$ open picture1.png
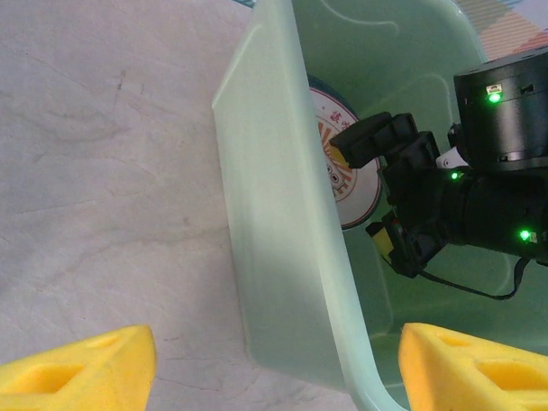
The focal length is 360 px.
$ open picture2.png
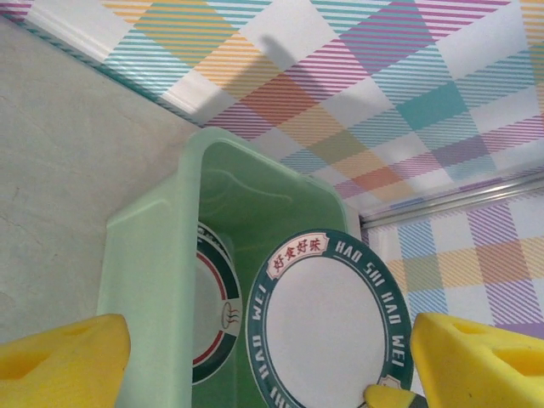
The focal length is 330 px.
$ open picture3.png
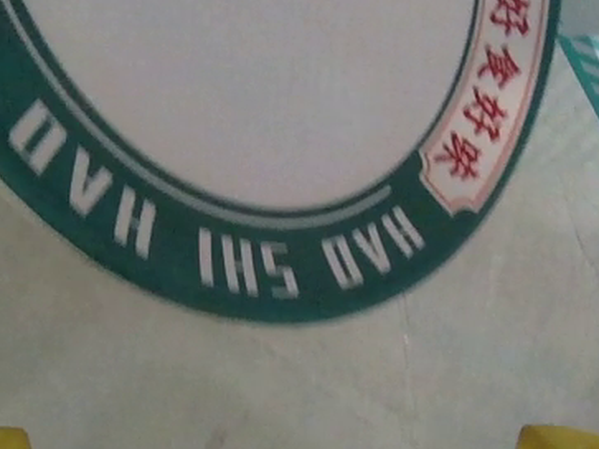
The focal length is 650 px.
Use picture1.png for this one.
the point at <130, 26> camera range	395 millimeters
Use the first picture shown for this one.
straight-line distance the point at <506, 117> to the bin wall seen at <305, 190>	117 millimeters
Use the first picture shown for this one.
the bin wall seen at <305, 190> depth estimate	201 millimeters
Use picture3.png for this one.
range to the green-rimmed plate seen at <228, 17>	136 millimeters
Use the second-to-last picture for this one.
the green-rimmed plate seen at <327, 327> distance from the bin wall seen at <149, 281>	162 millimeters
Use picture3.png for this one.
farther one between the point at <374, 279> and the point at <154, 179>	the point at <374, 279>
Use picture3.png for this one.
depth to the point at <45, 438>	118 millimeters
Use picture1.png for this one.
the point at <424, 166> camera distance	291 millimeters
